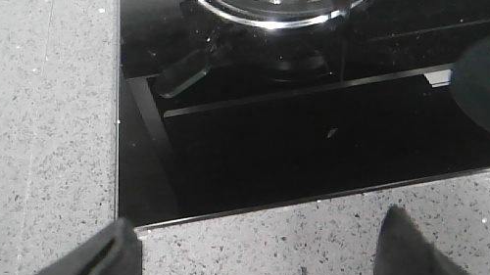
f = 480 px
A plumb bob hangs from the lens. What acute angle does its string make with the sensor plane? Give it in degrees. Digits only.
54
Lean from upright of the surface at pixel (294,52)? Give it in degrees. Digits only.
89
